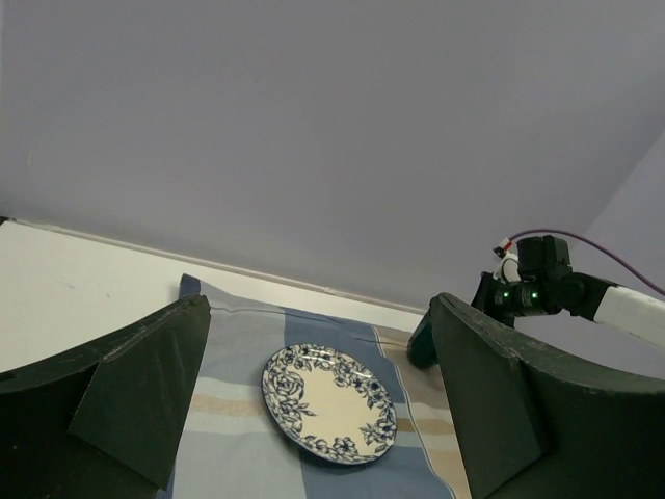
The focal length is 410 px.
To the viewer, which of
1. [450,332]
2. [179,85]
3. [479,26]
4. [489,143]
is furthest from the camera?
[489,143]

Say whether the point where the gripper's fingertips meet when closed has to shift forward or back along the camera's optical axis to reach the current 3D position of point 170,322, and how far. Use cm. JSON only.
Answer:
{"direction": "back", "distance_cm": 3.2}

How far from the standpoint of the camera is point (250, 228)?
793mm

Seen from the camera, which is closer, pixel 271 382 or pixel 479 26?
pixel 271 382

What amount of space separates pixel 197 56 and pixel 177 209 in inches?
10.41

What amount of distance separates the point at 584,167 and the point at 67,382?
3.352 feet

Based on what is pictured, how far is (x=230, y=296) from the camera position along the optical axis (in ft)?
2.350

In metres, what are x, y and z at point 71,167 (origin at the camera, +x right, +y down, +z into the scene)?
(-0.435, -0.144, 0.662)

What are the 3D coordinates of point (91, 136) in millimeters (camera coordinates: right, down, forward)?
(-389, -189, 642)

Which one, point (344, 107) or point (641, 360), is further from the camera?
point (641, 360)

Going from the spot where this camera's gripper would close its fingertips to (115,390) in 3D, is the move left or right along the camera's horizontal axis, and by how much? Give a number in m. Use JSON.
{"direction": "left", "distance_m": 0.042}

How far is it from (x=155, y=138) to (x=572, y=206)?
890 millimetres

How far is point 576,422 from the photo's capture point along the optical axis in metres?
0.061

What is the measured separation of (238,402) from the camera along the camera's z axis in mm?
541

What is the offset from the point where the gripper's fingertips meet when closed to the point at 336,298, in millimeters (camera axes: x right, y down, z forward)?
(7, 78, 732)

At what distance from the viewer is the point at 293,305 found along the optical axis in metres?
0.797

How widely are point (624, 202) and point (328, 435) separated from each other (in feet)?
2.762

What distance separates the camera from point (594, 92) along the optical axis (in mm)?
783

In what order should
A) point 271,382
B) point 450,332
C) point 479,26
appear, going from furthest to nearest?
point 479,26, point 271,382, point 450,332

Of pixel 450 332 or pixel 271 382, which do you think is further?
pixel 271 382

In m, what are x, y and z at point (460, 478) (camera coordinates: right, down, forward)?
(0.184, 0.327, 0.590)

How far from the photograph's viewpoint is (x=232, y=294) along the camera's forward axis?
2.405ft

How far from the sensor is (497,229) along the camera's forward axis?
3.036 ft

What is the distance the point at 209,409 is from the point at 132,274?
28.8 centimetres

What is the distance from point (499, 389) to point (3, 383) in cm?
9.8

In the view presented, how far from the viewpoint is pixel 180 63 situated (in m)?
0.613

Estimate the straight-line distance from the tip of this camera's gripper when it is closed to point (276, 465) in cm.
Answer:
42.1
